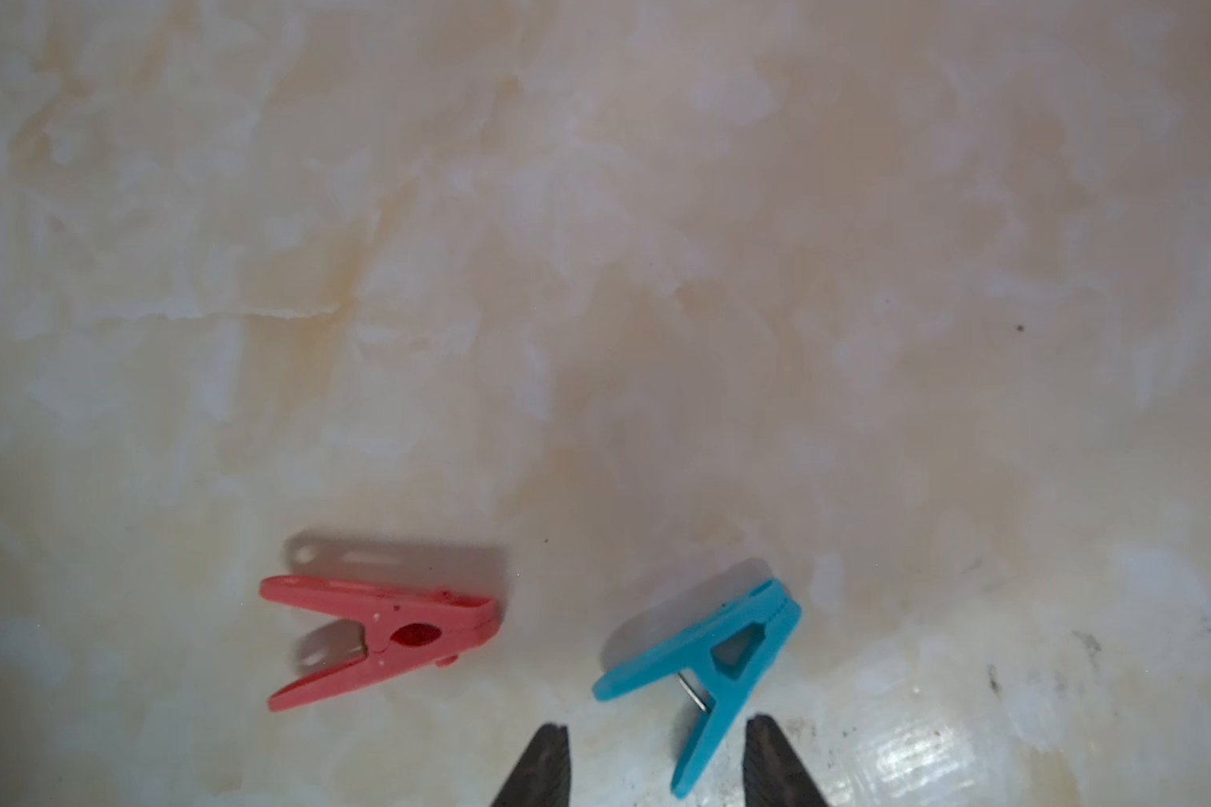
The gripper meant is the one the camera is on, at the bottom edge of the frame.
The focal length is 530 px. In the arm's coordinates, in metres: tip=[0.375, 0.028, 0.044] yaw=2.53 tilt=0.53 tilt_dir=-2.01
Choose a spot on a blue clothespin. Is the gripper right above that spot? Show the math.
Blue clothespin: at (705, 667)
Spot straight below the gripper: (677, 683)
Error right in the picture ≈ 0.006 m
Error up in the picture ≈ 0.007 m
Picture right, in the arm's axes = (cos(yaw), sin(yaw)) = (cos(2.53), sin(2.53)) = (-0.819, 0.574)
Picture up, in the arm's axes = (-sin(yaw), cos(yaw)) = (-0.574, -0.819)
Move = error right × picture right + error up × picture up = 0.006 × (-0.819, 0.574) + 0.007 × (-0.574, -0.819) = (-0.009, -0.002) m
Goal = tip + move = (0.375, 0.028) + (-0.009, -0.002) = (0.366, 0.026) m
Distance to move = √((-0.009)² + (-0.002)²) = 0.009 m
Lined up (within 0.02 m)? 0.009 < 0.02, so yes
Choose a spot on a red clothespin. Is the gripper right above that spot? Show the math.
Red clothespin: at (383, 633)
Spot straight below the gripper: (677, 683)
Error right in the picture ≈ -0.069 m
Error up in the picture ≈ 0.013 m
Picture right, in the arm's axes = (cos(yaw), sin(yaw)) = (cos(2.53), sin(2.53)) = (-0.819, 0.574)
Picture up, in the arm's axes = (-sin(yaw), cos(yaw)) = (-0.574, -0.819)
Move = error right × picture right + error up × picture up = -0.069 × (-0.819, 0.574) + 0.013 × (-0.574, -0.819) = (0.049, -0.050) m
Goal = tip + move = (0.375, 0.028) + (0.049, -0.050) = (0.424, -0.022) m
Distance to move = √(0.049² + (-0.050)²) = 0.070 m
Lined up (within 0.02 m)? 0.070 ≥ 0.02, so no
